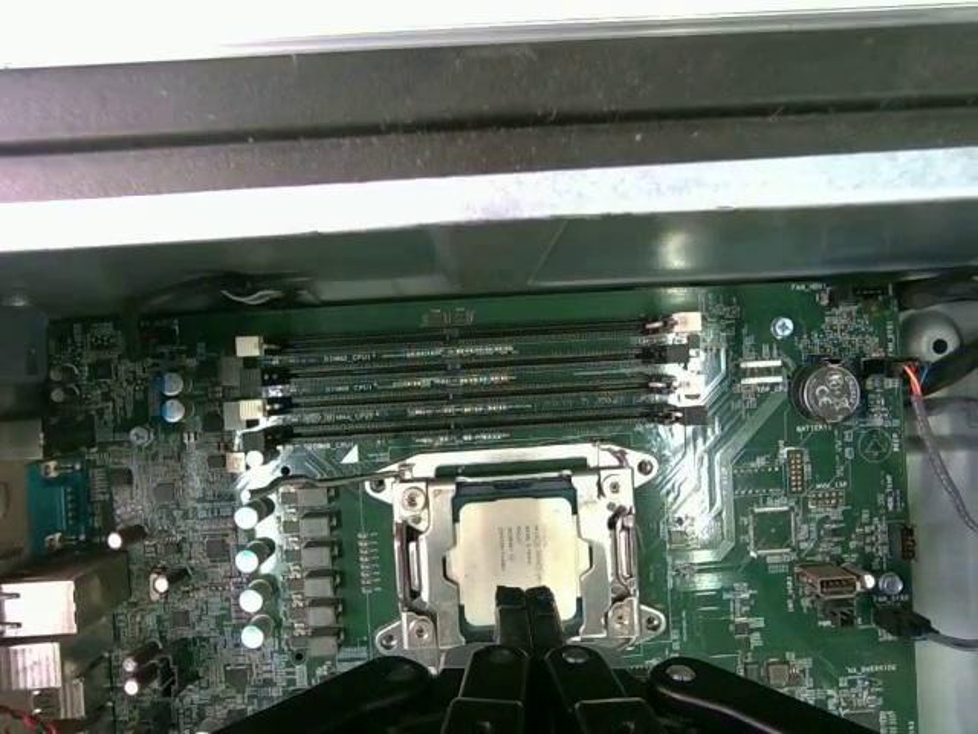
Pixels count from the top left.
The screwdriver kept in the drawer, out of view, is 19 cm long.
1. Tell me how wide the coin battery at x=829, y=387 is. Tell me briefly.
The physical width of the coin battery at x=829, y=387 comes out to 2.3cm.
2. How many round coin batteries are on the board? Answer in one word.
One
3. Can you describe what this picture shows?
A black gripper reaches over a green computer motherboard inside a metal case, with a processor in its socket and a row of memory slots above it.
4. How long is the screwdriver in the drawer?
The screwdriver is 19 cm long.
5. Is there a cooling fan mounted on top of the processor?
No, there isn't.
